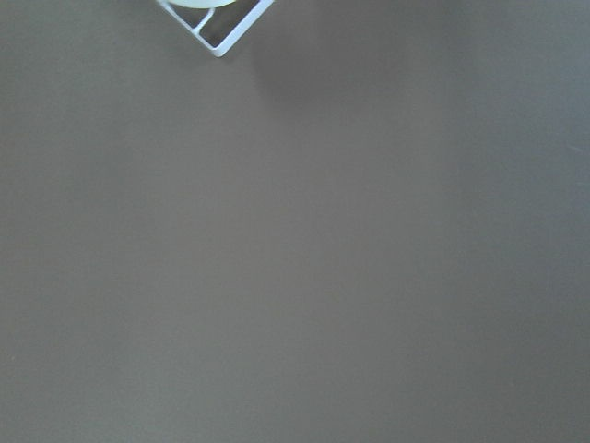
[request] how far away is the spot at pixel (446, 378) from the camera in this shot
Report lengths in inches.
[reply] 12.7 in
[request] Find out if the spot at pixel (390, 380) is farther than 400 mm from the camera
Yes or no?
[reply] No
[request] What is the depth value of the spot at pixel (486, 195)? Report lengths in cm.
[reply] 32.7 cm
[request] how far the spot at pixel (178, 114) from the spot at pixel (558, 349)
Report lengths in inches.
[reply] 13.5 in
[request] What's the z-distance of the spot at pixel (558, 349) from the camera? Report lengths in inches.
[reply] 12.5 in
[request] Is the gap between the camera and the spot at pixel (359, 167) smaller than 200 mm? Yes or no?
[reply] No
